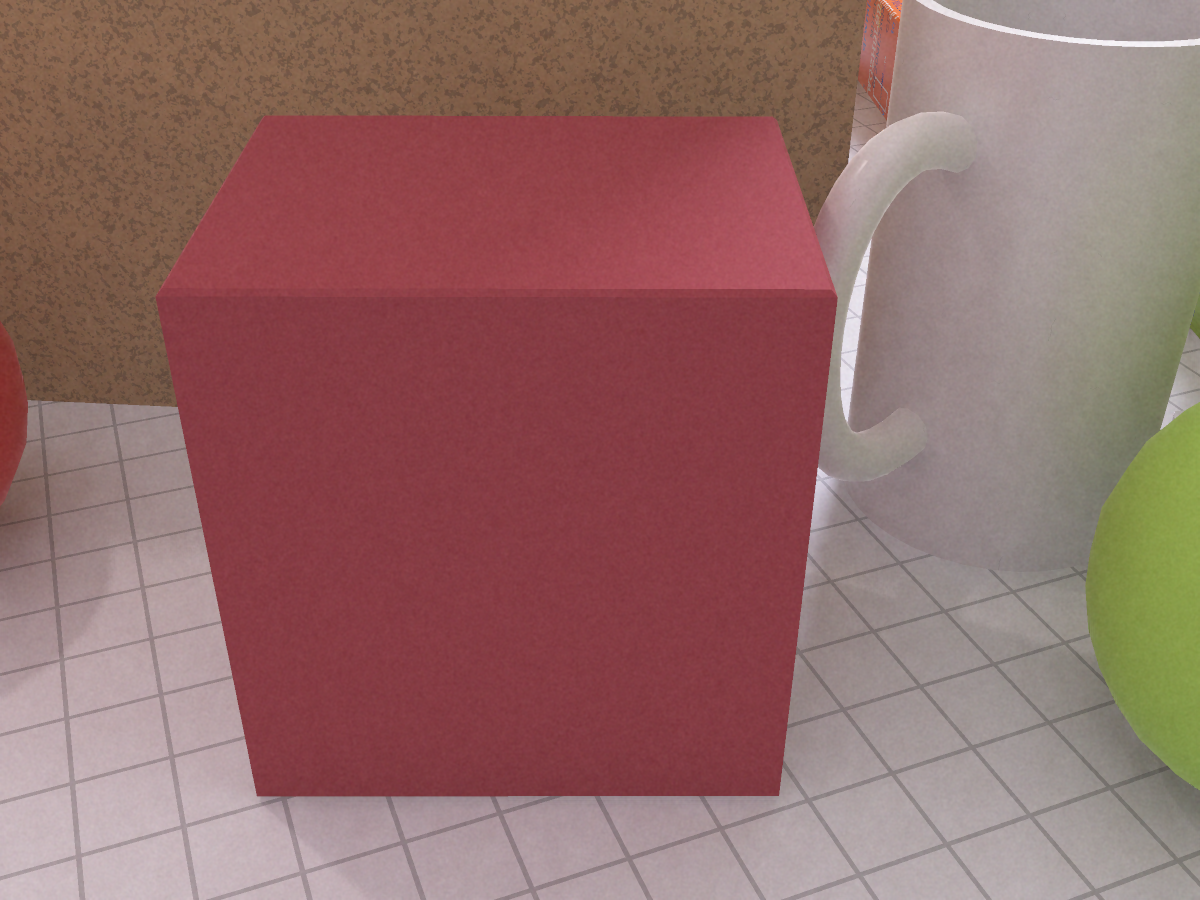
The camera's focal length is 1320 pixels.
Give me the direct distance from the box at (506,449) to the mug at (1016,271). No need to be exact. 11 centimeters.
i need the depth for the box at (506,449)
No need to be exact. 18 centimeters.
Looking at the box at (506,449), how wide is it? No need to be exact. 9 centimeters.
